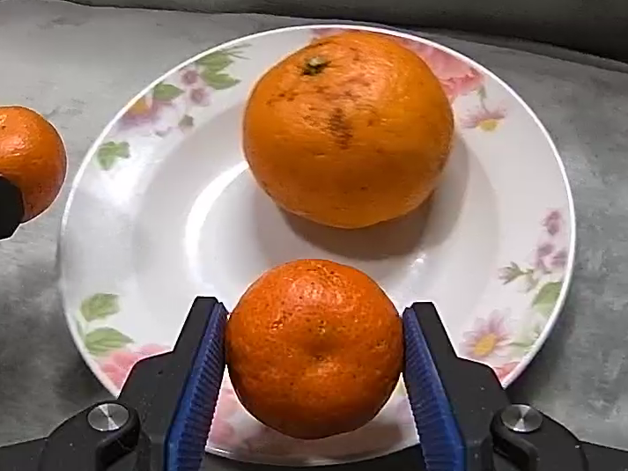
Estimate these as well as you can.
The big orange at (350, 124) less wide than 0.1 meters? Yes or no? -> Yes
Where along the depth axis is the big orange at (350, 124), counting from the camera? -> 0.162 meters
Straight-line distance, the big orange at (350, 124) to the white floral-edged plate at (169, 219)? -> 0.087 meters
